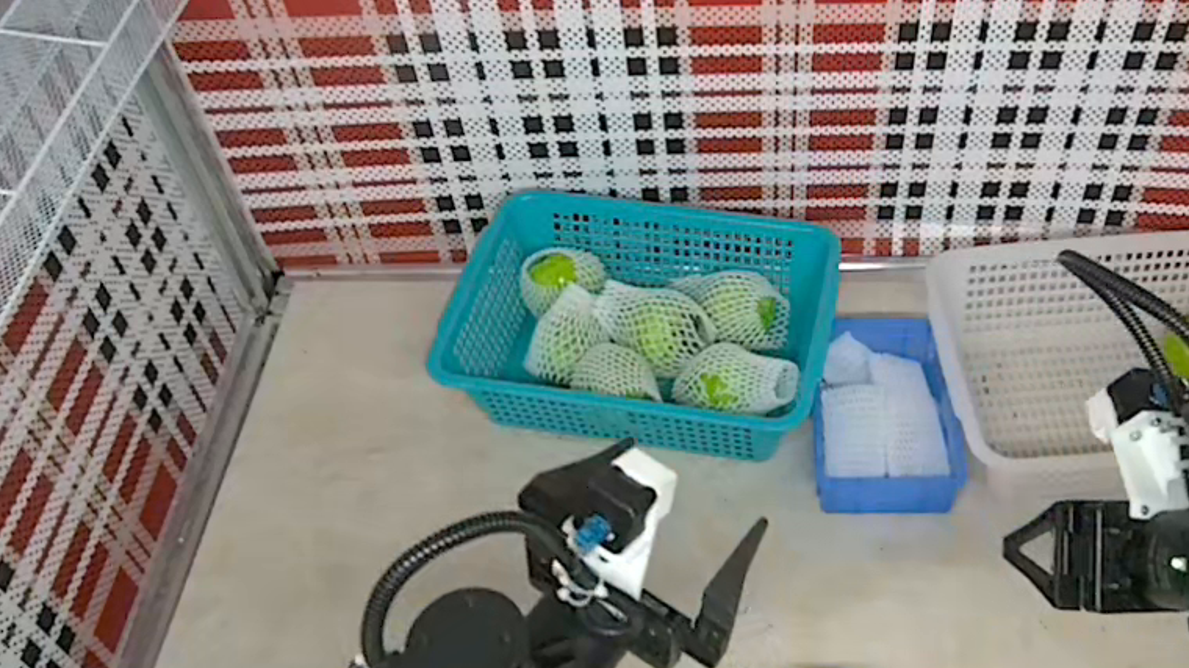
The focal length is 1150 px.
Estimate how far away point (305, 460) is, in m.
1.09
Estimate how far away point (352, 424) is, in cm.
111.2
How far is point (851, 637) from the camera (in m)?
0.95
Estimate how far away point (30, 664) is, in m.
0.90
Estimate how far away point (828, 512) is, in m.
1.04
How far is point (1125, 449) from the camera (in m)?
0.70
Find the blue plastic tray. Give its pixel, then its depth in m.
(909, 337), 1.124 m
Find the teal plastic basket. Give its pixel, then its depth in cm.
(481, 332), 110.2 cm
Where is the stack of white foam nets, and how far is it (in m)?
(880, 416), 1.058 m
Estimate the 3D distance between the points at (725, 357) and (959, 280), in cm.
24.4
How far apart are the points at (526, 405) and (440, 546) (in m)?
0.56
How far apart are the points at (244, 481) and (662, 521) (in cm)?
64.8
